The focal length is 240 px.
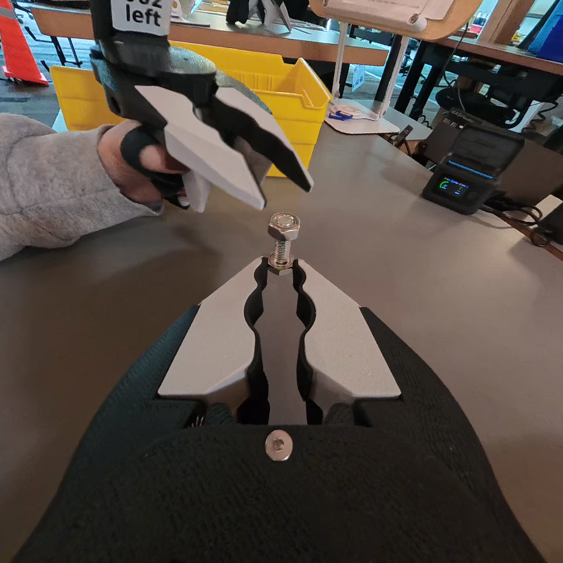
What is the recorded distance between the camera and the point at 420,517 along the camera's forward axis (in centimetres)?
4.1

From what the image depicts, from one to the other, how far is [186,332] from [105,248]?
0.201 m

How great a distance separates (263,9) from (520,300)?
0.906 m

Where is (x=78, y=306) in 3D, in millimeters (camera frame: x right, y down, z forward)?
(-160, 20, 185)

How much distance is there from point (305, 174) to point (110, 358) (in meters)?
0.180

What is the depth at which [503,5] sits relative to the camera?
177.3 cm

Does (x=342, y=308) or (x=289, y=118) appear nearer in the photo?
(x=342, y=308)

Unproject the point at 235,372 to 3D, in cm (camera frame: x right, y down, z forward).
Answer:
(-1.3, 2.7, 7.0)

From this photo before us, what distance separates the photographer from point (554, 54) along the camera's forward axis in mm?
1120

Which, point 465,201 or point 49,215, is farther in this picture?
point 465,201

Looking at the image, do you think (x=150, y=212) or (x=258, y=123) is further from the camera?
(x=150, y=212)

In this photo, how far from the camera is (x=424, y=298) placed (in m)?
0.230

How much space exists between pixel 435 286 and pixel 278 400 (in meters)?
0.196

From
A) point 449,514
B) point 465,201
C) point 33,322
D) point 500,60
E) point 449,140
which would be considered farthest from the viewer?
point 500,60

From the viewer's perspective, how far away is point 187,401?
6.3 cm

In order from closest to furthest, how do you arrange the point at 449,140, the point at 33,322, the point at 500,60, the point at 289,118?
the point at 33,322 < the point at 289,118 < the point at 449,140 < the point at 500,60

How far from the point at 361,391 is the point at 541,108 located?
8.238ft

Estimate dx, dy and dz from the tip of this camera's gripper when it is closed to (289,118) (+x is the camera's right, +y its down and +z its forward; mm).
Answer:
(10, -180, 127)

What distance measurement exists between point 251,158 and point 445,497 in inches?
7.54

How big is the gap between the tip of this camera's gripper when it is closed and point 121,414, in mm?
112

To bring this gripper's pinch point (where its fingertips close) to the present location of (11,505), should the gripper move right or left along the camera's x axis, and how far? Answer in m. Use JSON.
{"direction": "left", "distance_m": 0.132}

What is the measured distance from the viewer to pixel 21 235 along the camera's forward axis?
0.182 meters

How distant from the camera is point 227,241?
0.251 metres

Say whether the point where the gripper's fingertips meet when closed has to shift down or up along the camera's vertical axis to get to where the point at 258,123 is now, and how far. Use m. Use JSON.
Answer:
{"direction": "up", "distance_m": 0.089}

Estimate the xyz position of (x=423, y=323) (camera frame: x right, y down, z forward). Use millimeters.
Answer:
(127, 38, 212)

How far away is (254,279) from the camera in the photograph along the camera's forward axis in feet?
0.368

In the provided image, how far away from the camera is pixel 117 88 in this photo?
128 millimetres
